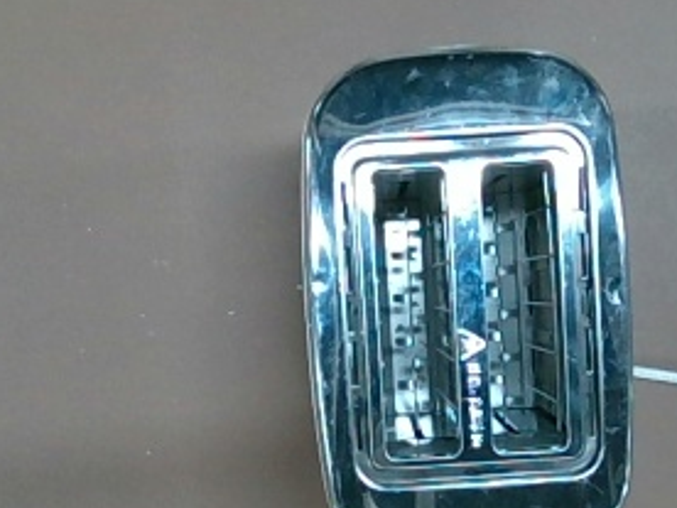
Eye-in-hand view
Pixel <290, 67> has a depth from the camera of 63.9 cm.
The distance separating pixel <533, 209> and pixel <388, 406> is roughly 12.4 cm.
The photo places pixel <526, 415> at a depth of 51.3 cm.
